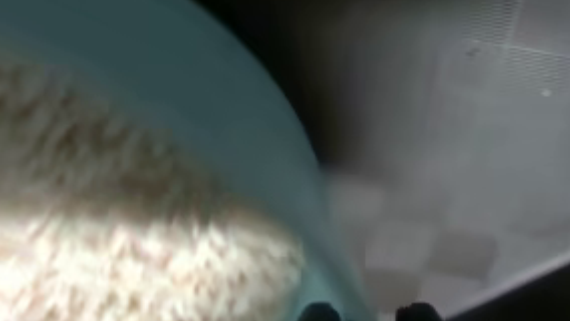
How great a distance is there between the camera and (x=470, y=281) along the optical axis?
0.412ft

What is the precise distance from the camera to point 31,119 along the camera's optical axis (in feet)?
0.313

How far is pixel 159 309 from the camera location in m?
0.117

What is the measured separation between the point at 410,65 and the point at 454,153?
0.74 inches

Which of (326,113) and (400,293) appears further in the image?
(400,293)

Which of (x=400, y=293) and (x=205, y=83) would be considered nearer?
(x=205, y=83)

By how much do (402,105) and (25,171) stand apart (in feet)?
0.187

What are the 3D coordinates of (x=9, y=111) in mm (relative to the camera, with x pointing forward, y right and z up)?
(95, -37, 7)

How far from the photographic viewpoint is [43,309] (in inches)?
4.64

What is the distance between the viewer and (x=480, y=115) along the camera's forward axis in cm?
10.3

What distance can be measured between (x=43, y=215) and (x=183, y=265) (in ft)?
0.074

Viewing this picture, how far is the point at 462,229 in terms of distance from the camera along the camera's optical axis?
0.117 meters

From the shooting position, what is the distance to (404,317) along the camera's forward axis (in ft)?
0.283

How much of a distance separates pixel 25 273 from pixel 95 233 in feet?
0.051

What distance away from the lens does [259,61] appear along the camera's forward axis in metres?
0.099

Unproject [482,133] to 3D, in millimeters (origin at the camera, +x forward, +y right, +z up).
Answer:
(105, 33, 4)

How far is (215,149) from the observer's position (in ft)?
0.321

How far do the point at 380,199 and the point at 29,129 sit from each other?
2.22 inches

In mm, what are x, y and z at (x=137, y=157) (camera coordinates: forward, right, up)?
(98, -21, 1)
